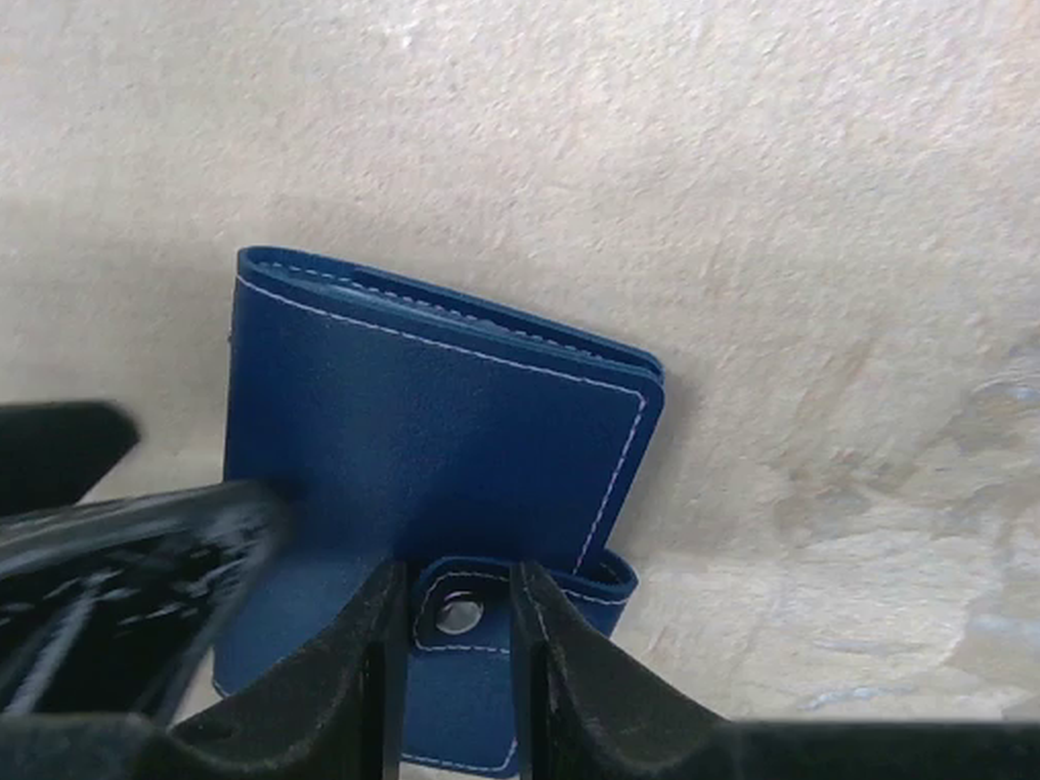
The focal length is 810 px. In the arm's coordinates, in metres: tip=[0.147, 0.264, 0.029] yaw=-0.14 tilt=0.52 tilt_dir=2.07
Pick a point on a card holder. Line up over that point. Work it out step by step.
Card holder: pixel (441, 430)
Spot straight below the gripper: (462, 576)
Offset right in the image ≈ -0.004 m
Offset up in the image ≈ 0.028 m
Image right, in the arm's axes = (cos(yaw), sin(yaw)) = (cos(-0.14), sin(-0.14)) = (0.990, -0.140)
Image up, in the arm's axes = (-sin(yaw), cos(yaw)) = (0.140, 0.990)
Move = offset right × image right + offset up × image up = -0.004 × (0.990, -0.140) + 0.028 × (0.140, 0.990) = (0.000, 0.028) m
Target = tip + move = (0.147, 0.264) + (0.000, 0.028) = (0.147, 0.292) m
Distance to move = √(0.000² + 0.028²) = 0.028 m
Lined up already (within 0.02 m)? 0.028 ≥ 0.02, so no
